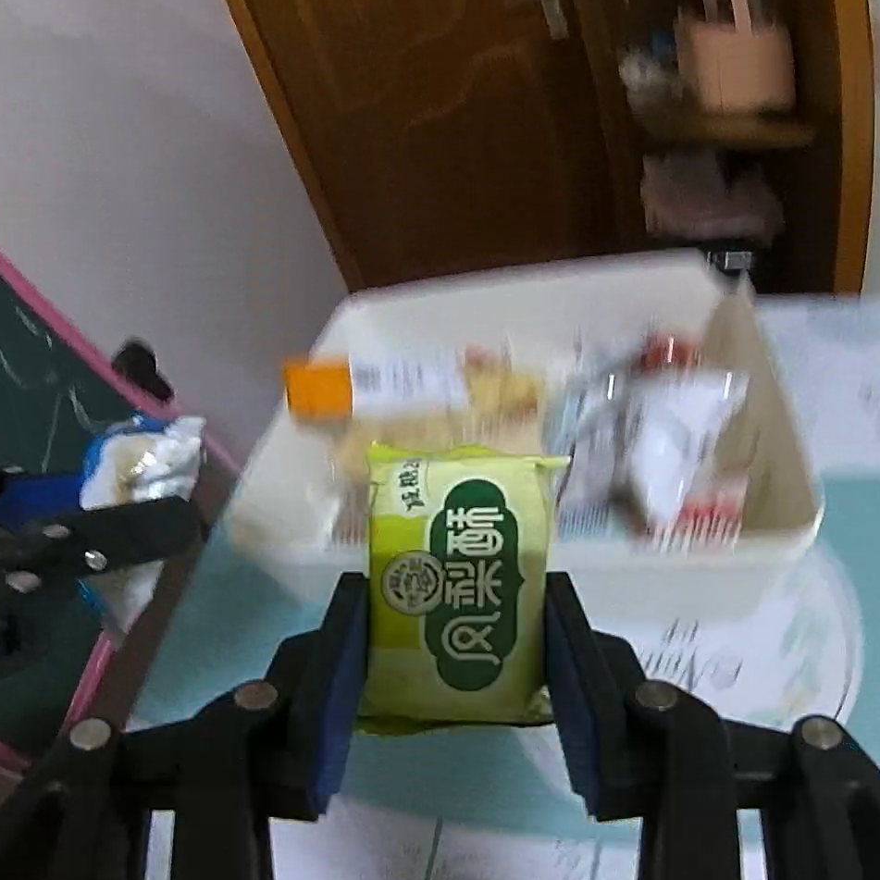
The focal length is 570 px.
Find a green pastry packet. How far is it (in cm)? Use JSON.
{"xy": [459, 523], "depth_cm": 11.6}
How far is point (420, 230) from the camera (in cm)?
157.9
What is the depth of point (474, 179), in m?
1.423
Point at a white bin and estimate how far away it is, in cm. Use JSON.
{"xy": [278, 519], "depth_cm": 35.5}
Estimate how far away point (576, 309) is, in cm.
42.0
